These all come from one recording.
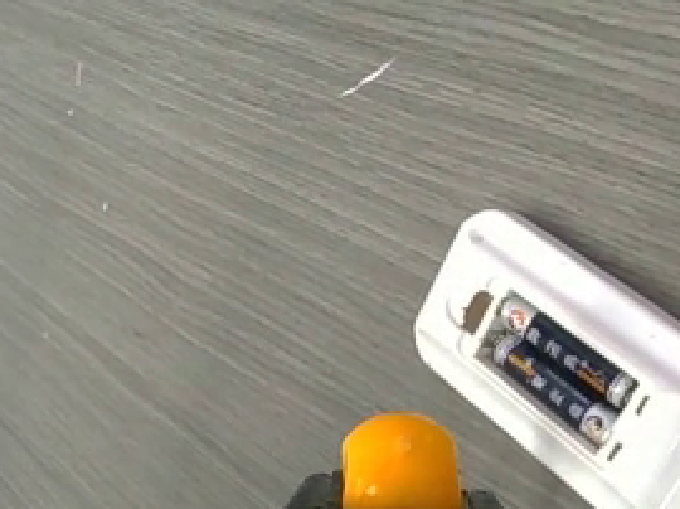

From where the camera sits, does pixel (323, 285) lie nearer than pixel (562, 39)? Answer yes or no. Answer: No.
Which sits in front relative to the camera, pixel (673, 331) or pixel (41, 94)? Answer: pixel (673, 331)
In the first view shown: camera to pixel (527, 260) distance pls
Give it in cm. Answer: 25.4
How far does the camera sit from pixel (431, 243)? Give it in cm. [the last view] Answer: 30.2
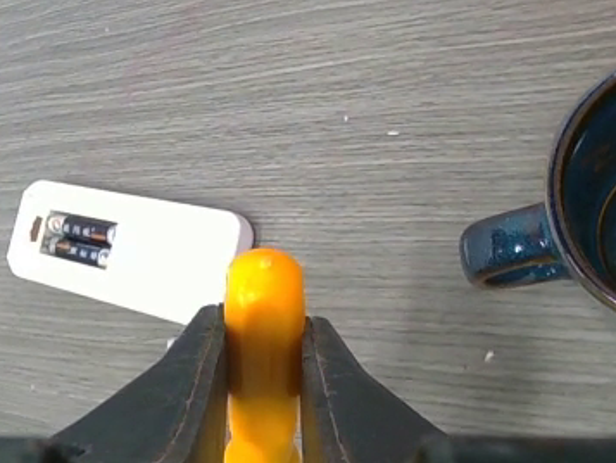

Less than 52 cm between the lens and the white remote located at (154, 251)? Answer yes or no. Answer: Yes.
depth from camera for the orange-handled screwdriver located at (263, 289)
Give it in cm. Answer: 12.6
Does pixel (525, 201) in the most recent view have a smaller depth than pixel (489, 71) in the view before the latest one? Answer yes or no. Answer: Yes.
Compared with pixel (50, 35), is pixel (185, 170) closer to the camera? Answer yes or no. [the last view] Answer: Yes.
